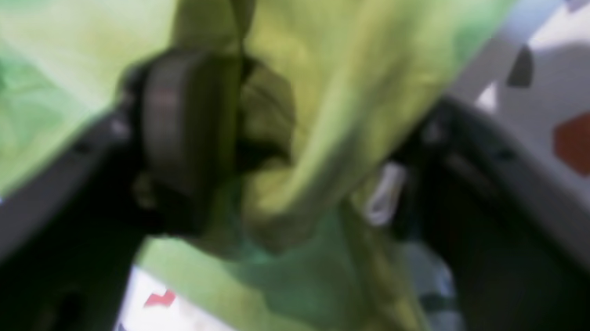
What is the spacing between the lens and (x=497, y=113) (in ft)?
0.305

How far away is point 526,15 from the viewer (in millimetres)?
85

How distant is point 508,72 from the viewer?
0.091 m

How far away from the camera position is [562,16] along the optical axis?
0.280ft

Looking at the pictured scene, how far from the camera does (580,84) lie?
0.292 feet

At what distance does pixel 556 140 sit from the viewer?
0.096 meters

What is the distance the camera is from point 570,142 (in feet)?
0.310

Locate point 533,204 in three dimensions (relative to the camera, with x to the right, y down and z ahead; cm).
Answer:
(3.6, 0.6, 6.7)

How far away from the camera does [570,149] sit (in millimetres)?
95

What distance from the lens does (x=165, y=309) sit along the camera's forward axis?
20.2 cm

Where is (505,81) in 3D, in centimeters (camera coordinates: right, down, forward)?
(4.6, -1.8, 9.2)

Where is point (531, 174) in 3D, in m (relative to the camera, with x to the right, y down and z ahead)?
(0.040, 0.001, 0.073)
